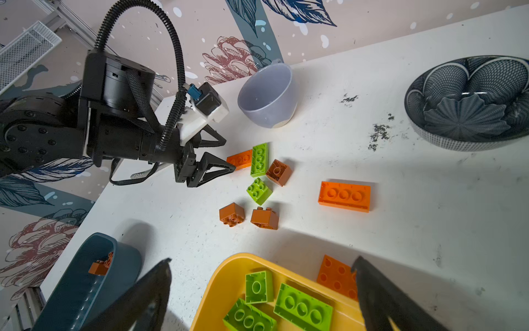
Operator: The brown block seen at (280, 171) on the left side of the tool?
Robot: No.
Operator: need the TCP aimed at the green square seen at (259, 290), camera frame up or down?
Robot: Down.
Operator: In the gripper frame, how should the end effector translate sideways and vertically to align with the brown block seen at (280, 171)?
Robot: Right 3.0 centimetres, then down 6.6 centimetres.
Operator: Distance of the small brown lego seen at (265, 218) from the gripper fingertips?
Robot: Approx. 18.0 centimetres.
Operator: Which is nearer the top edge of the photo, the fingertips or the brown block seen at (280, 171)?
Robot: The brown block seen at (280, 171).
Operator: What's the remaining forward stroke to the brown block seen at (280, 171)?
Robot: Approx. 21.0 centimetres.
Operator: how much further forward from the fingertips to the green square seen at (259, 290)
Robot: Approx. 8.0 centimetres.
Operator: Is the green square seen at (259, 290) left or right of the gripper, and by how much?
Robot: Left 0.3 centimetres.
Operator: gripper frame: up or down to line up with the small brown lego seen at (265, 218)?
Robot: Down.
